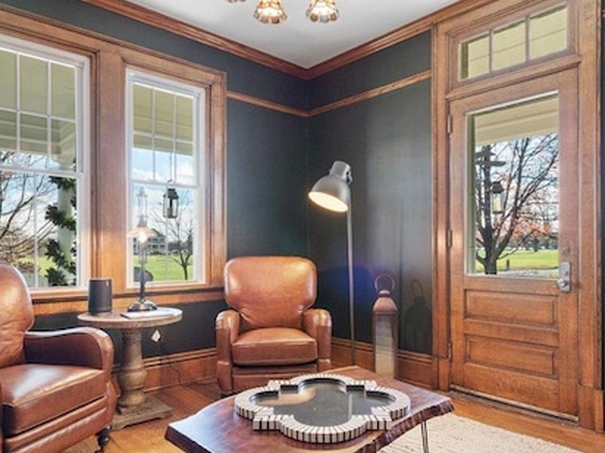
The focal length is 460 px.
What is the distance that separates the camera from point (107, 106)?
3.50 meters

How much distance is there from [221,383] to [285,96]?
9.23 ft

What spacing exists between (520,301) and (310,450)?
85.4 inches

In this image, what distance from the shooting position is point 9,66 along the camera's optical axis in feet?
10.6

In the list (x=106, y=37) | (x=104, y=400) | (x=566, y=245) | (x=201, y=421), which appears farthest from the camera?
(x=106, y=37)

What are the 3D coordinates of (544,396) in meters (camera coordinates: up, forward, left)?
(-1.11, 2.89, -1.57)

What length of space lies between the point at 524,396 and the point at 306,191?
270cm

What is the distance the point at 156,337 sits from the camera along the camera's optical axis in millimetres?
3629

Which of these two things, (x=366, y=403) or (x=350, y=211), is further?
(x=350, y=211)

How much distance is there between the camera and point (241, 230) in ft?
13.8

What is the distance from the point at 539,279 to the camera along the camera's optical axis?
2.97 meters

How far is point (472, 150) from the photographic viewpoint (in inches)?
135

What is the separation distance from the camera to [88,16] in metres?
3.45

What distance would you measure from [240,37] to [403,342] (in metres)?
2.93

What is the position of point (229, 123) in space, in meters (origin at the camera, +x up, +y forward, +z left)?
(0.90, 4.18, 0.64)

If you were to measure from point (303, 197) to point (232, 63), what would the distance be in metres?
1.39

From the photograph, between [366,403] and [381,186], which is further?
[381,186]

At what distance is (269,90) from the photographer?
449cm

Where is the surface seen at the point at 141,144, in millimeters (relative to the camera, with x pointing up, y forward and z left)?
(645, 3768, 1271)

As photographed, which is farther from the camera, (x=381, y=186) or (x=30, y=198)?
(x=381, y=186)

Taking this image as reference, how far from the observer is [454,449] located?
2376 mm

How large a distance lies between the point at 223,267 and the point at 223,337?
0.99 meters

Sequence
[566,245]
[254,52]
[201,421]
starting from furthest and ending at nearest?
[254,52] > [566,245] > [201,421]
